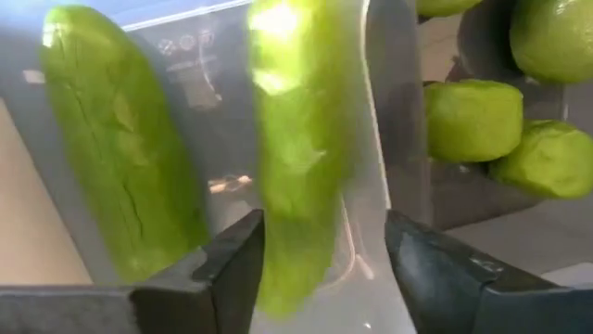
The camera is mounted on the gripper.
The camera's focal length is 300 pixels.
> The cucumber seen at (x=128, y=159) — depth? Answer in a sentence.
The cucumber seen at (x=128, y=159) lies at roughly 11.3 cm from the camera.
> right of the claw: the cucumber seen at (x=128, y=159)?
no
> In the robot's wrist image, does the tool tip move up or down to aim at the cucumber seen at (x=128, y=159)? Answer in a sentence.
The gripper, to aim squarely at the cucumber seen at (x=128, y=159), must move in the image up.
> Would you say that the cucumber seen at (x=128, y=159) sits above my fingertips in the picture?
Yes.
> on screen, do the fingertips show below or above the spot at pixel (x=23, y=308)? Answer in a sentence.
The fingertips appear above the spot at pixel (x=23, y=308) in the picture.
